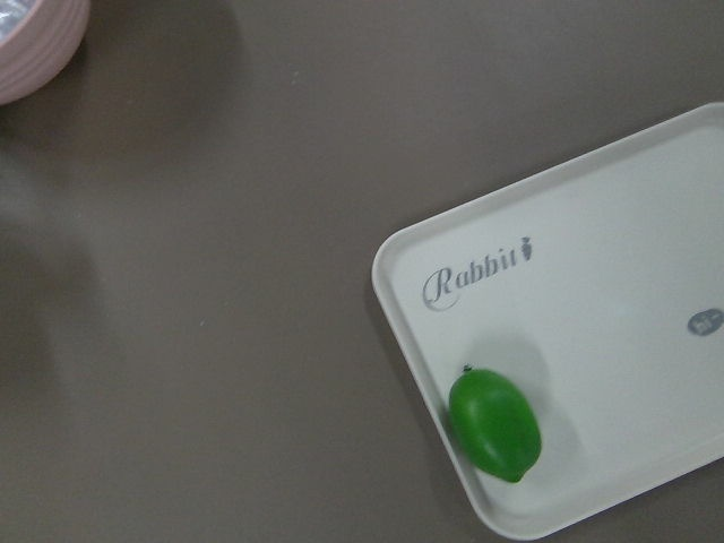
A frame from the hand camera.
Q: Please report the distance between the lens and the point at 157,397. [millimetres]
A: 363 mm
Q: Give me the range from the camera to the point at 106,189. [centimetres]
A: 38.6 cm
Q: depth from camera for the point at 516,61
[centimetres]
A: 39.5 cm
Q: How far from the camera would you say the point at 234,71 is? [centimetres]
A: 39.9 cm
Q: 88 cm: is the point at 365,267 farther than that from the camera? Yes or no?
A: No
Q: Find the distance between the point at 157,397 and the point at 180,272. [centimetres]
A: 8.8 cm
